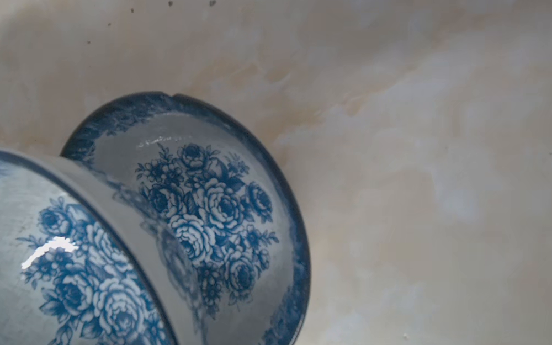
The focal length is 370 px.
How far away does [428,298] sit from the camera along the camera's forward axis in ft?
0.60

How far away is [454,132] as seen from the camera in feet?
0.55

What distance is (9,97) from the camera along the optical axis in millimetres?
218

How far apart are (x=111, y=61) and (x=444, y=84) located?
15.9 cm

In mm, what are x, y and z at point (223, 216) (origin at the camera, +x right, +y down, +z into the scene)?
(-25, 19, 172)

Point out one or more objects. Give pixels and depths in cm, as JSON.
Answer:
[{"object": "blue-floral bowl", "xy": [43, 307], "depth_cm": 13.0}]

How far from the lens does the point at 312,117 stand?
17.8cm

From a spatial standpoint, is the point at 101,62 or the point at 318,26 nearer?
the point at 318,26

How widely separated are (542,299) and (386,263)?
53 millimetres

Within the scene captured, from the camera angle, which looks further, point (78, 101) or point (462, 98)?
point (78, 101)

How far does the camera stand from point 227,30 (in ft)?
0.58

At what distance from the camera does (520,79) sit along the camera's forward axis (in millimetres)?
160

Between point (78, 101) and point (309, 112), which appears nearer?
point (309, 112)

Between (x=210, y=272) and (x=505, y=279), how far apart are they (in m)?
0.12

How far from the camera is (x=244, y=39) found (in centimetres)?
17.7

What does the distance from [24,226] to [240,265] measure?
0.310ft

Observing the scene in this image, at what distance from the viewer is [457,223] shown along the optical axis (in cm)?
17.5

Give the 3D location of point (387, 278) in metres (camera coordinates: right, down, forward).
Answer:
(0.046, 0.044, 0.186)
